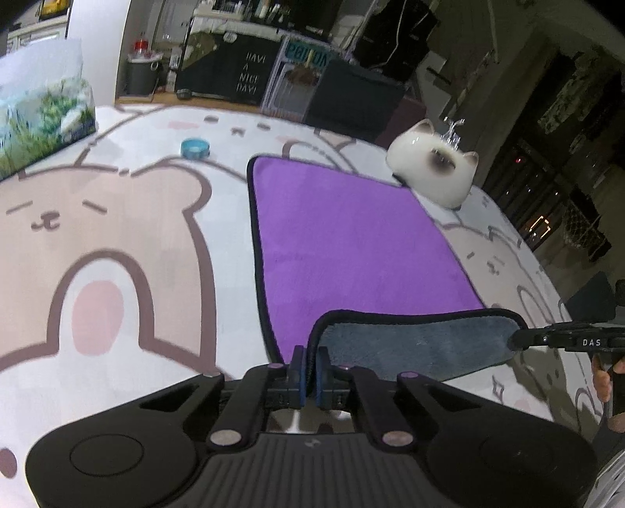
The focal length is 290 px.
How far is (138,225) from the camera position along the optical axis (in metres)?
0.231

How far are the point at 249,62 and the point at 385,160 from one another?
1618 mm

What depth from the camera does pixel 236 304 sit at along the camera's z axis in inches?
8.80

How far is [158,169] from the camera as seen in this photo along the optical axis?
0.936 feet

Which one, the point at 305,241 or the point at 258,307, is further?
the point at 305,241

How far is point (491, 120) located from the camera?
2.246 meters

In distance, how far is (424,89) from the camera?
1.723 meters

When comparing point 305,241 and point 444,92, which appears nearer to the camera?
point 305,241

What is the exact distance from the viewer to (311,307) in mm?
245

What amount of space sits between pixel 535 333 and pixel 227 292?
32.8 cm

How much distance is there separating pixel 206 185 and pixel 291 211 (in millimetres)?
100

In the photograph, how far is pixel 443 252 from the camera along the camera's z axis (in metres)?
0.389

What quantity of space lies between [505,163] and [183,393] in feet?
10.920

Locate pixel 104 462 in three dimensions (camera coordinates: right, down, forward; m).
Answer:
(-0.044, 0.037, 0.041)

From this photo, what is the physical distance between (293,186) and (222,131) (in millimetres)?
164

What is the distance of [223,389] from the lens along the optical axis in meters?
0.093

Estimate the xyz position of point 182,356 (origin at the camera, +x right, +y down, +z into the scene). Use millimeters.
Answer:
(-88, 49, 182)

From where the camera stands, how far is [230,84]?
156.7 cm

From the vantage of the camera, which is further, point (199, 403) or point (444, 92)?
point (444, 92)

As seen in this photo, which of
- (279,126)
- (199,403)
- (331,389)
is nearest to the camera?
(199,403)

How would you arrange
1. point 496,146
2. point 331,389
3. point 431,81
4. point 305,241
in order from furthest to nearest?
point 496,146 > point 431,81 > point 305,241 > point 331,389

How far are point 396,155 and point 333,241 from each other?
30.2 cm

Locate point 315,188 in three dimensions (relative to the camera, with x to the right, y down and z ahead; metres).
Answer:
(0.006, -0.125, 0.360)
